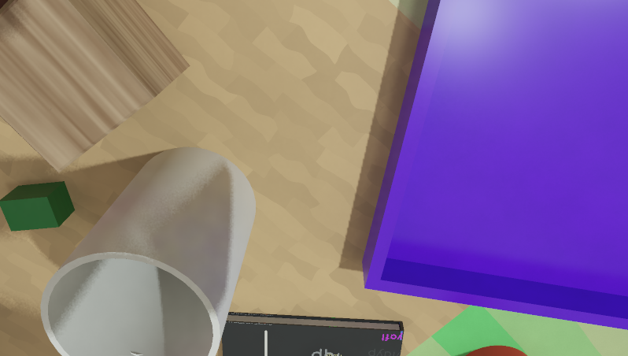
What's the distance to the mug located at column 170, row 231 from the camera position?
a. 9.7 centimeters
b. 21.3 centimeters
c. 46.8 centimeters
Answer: b.
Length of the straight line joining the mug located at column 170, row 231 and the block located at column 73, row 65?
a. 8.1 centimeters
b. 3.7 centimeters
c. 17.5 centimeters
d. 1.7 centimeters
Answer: a.
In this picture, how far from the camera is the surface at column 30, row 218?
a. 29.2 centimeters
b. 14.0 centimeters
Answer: a.
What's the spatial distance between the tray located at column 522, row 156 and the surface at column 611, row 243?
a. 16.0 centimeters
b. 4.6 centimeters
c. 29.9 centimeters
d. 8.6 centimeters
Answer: d.
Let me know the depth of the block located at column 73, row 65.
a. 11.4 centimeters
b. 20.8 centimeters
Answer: b.
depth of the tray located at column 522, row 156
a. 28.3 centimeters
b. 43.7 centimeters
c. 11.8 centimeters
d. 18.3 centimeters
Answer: a.
